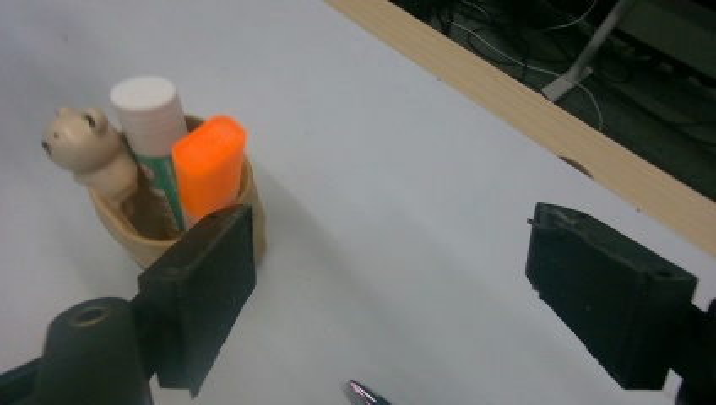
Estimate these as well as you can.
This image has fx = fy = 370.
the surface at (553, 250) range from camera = 3 inches
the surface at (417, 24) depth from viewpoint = 17 inches
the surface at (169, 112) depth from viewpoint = 6 inches
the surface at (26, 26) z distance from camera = 13 inches
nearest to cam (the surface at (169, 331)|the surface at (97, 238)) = The surface at (169, 331)
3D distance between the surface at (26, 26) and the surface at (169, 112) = 12 inches
